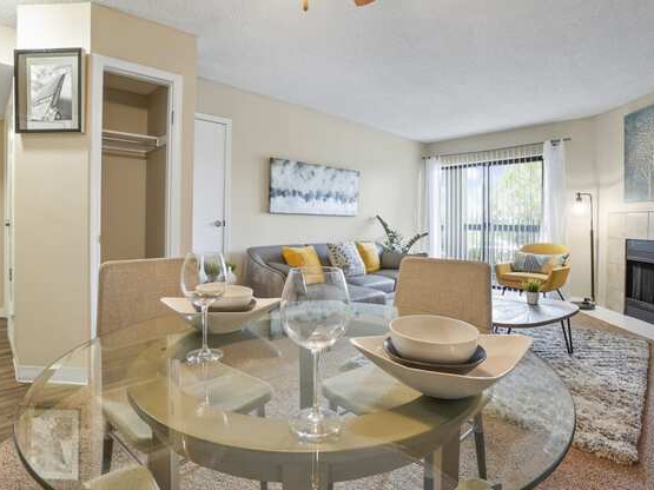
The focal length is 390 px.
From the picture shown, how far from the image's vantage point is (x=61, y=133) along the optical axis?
251 cm

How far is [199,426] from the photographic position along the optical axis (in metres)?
0.69

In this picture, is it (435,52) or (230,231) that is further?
(230,231)

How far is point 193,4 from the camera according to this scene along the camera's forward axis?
251cm

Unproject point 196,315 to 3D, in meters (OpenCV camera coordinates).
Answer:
(-0.40, 0.21, 1.18)

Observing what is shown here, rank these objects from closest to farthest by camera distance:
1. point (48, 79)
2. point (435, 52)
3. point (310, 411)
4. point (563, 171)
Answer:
1. point (310, 411)
2. point (48, 79)
3. point (435, 52)
4. point (563, 171)

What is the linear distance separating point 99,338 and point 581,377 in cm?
292

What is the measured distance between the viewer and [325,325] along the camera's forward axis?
668mm

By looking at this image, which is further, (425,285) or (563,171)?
(563,171)

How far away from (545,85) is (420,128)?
2.02 metres

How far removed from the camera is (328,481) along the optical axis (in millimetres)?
599

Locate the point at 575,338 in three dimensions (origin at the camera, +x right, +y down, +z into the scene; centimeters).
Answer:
(226, 85, 363)

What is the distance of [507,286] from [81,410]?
4765 millimetres

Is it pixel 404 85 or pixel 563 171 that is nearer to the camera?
pixel 404 85

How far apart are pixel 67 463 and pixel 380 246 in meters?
4.95

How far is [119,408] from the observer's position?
0.89 metres

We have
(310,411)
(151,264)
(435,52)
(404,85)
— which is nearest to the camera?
(310,411)

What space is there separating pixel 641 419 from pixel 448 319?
2096mm

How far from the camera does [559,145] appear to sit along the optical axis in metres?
5.49

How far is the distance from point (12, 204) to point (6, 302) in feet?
5.70

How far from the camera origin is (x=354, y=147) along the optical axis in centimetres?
554

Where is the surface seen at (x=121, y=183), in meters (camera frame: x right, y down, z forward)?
(-1.74, -0.53, 3.26)

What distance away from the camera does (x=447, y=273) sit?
1621 millimetres
